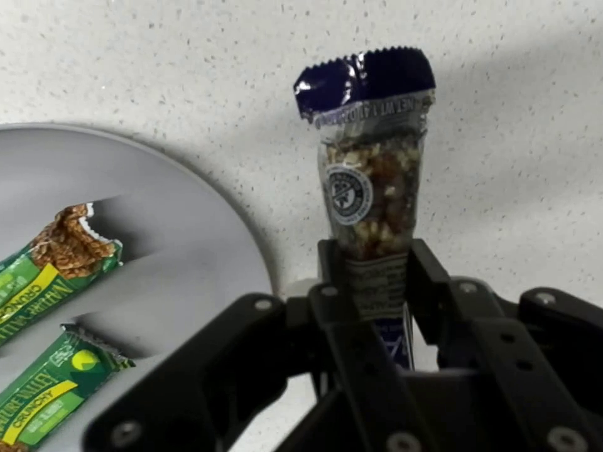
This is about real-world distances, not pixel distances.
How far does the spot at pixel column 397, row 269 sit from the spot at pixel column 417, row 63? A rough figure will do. ~66 mm
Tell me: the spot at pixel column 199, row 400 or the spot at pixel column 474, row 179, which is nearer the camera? The spot at pixel column 199, row 400
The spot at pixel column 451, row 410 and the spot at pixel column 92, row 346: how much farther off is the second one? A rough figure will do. ~204 mm
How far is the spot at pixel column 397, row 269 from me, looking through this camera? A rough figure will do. ~156 mm
